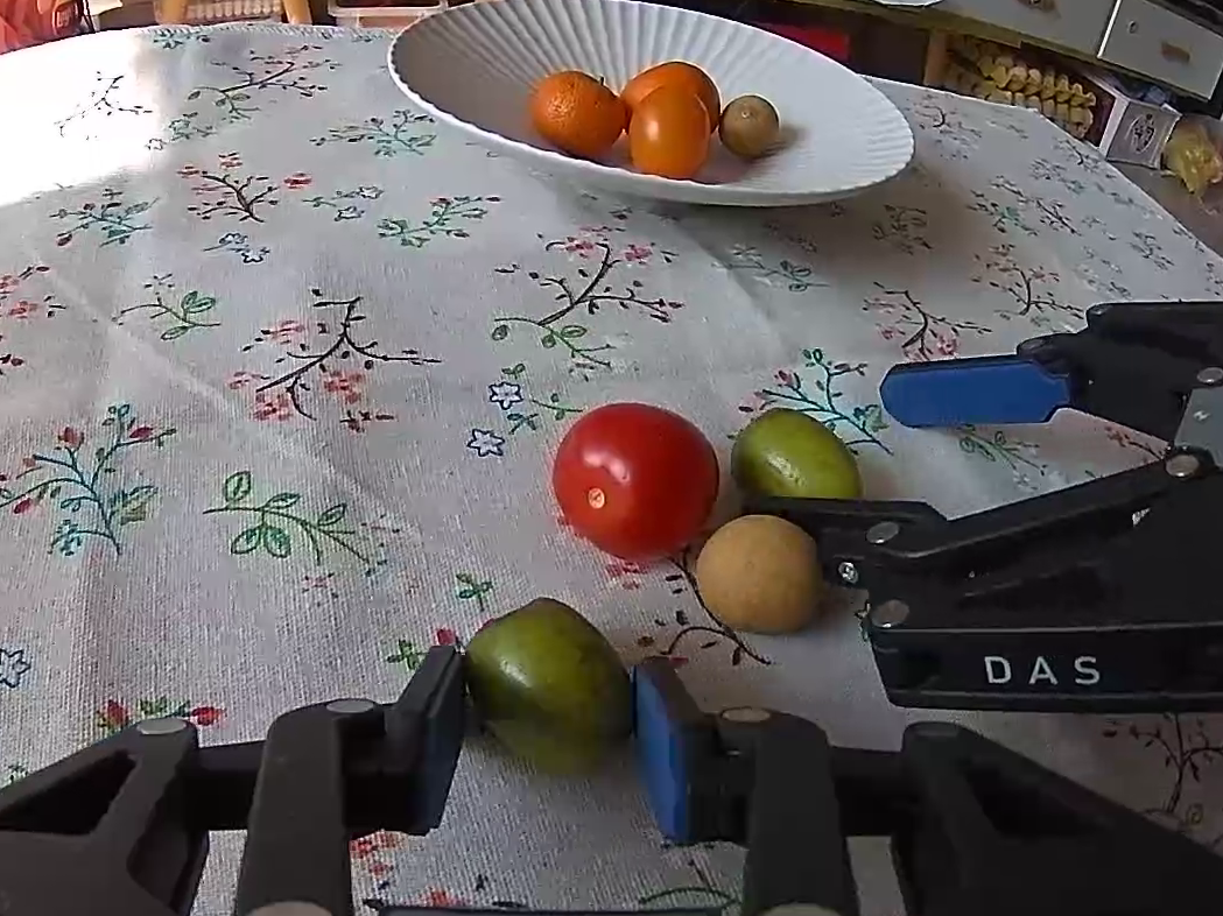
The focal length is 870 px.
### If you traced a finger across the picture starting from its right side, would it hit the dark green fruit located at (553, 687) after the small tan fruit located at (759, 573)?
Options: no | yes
yes

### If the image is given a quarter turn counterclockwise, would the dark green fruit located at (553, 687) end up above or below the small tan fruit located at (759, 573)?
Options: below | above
below

